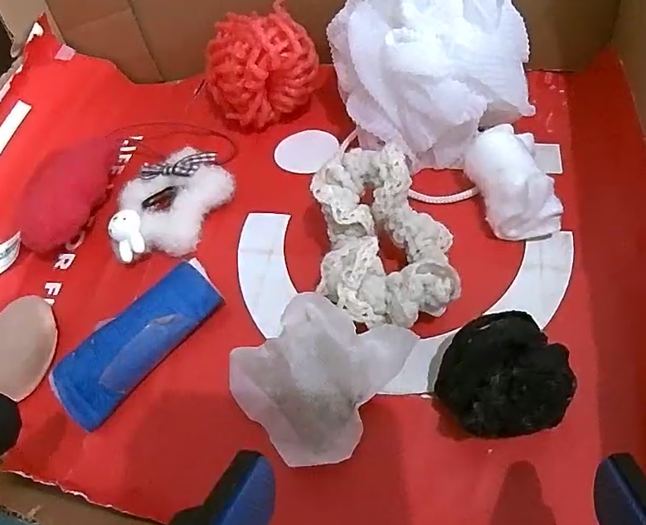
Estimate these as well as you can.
the depth at the blue sleeve seen at (138, 352)? Use millimetres. No need to be exact. Number only. -> 182
Between the surface at (211, 180) and the white pouch seen at (316, 377), which is nearer the lens? -> white pouch seen at (316, 377)
Would the red plush heart seen at (63, 203) be more than 500 millimeters from the camera in this shot? -> Nope.
When you look at this photo, can you tell me which of the two, the black scrunchie seen at (507, 377) or the tan round puff seen at (17, 348), is positioned farther away from the camera that took it? -> tan round puff
How much distance separates the camera from the white fluffy rabbit charm seen at (171, 207)? Use millimetres. No need to be exact. Number only. -> 223
what depth is the white bath pouf seen at (436, 54) at
Use millimetres. No need to be exact. Number only. -> 196
Compute the depth of the surface at (138, 364) in camera coordinates. Use millimetres. No need to be exact. Number only. -> 183
what is distance of the surface at (115, 42) to the camera
Use millimetres. No need to be exact. Number only. -> 304
